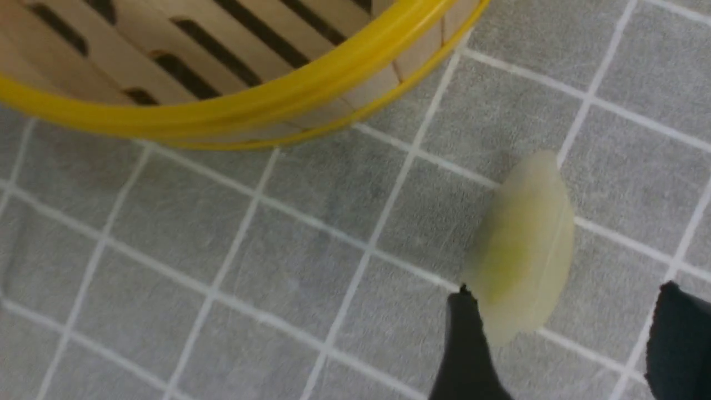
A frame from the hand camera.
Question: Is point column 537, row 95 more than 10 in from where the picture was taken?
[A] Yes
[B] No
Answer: [B]

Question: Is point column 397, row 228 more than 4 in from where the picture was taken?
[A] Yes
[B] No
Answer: [A]

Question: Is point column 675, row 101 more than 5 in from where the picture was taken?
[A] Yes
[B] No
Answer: [A]

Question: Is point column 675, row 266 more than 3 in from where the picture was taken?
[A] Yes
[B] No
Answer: [A]

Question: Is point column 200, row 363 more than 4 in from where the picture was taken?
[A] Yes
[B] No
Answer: [A]

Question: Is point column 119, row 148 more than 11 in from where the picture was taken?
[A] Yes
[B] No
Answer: [B]

